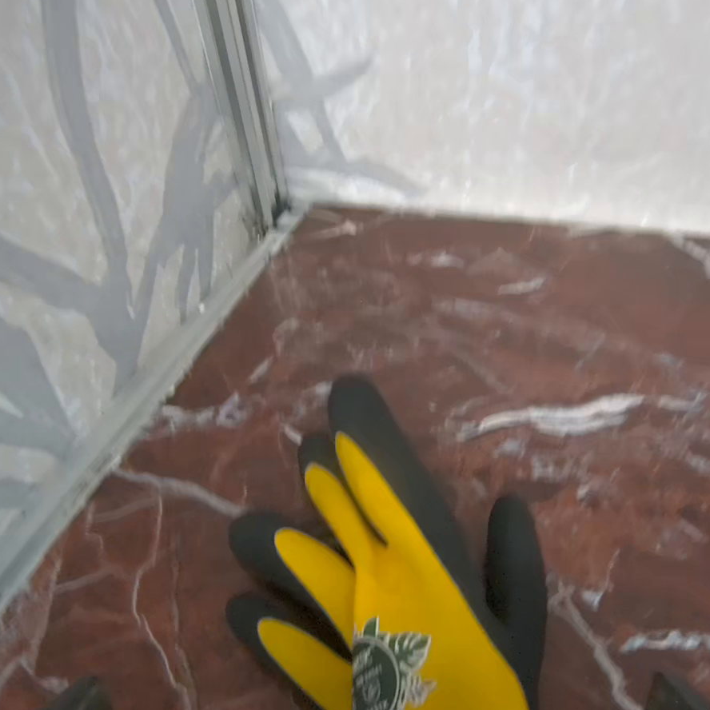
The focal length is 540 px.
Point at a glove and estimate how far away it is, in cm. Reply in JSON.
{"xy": [408, 642], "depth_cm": 16.6}
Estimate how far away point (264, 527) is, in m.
0.220
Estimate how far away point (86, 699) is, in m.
0.088
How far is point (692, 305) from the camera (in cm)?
33.1
